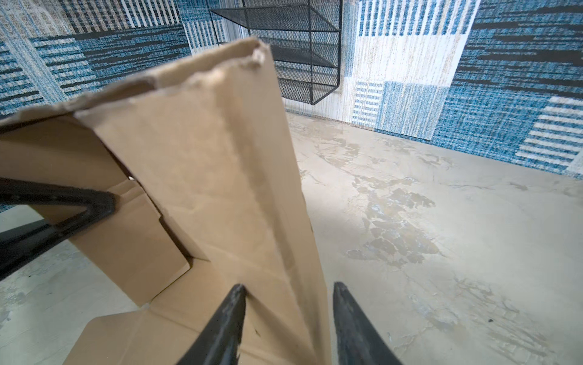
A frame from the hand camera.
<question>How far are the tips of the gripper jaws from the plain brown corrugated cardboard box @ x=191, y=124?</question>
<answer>Around 8.1 cm</answer>
